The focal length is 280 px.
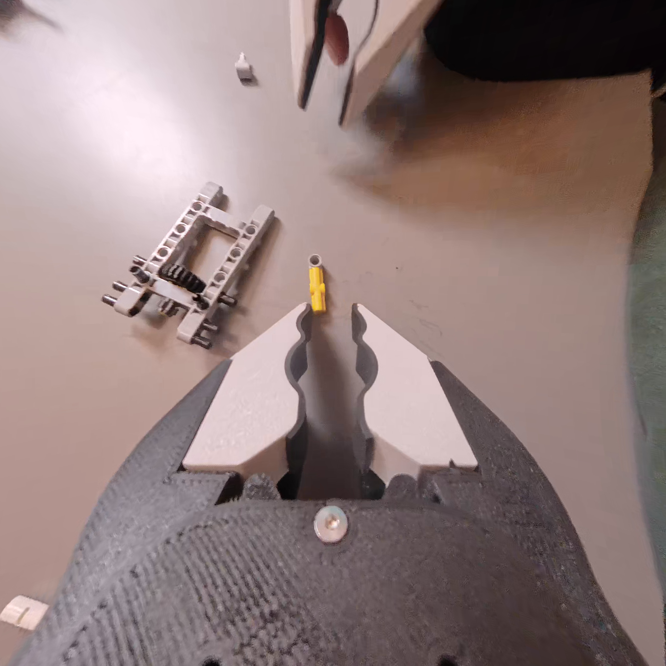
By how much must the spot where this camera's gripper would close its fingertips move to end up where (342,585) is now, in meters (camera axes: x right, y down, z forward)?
(0.002, 0.053, -0.109)

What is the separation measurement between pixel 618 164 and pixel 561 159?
4.0cm

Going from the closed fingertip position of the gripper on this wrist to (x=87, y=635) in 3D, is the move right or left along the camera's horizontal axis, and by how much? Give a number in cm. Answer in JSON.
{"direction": "left", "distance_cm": 3.4}

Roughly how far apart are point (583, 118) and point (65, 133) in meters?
0.33

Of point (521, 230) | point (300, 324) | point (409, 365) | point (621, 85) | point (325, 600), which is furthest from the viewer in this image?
point (621, 85)

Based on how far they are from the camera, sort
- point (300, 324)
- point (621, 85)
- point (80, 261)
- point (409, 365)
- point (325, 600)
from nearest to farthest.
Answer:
point (325, 600) < point (409, 365) < point (300, 324) < point (80, 261) < point (621, 85)

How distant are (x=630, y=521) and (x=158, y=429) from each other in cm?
22.8

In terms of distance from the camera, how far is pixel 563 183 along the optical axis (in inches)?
7.18

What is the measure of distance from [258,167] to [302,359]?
0.432 feet

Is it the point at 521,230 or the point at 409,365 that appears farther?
the point at 521,230

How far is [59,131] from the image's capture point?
0.17m

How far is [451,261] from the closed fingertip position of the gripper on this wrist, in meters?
0.08

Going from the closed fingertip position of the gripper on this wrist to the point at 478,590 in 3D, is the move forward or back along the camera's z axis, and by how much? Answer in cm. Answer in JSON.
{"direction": "back", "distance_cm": 11.0}

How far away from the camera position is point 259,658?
3.7cm

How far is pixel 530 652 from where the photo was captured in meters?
0.04

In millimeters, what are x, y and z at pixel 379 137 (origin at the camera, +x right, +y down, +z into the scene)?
(30, -126, 180)

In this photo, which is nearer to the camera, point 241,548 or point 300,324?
point 241,548

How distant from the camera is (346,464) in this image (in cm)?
14.3

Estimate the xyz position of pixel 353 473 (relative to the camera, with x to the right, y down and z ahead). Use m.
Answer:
(0.011, 0.072, 0.142)

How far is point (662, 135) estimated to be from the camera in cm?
20.1

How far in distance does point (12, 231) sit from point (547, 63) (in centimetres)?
34.5

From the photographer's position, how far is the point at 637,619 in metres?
0.14

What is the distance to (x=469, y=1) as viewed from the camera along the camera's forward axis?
0.18 m

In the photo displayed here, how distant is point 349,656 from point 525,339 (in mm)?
170

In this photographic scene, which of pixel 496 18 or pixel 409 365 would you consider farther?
pixel 496 18

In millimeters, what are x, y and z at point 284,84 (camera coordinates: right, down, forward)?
(-31, -162, 182)

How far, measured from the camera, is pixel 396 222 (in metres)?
0.17
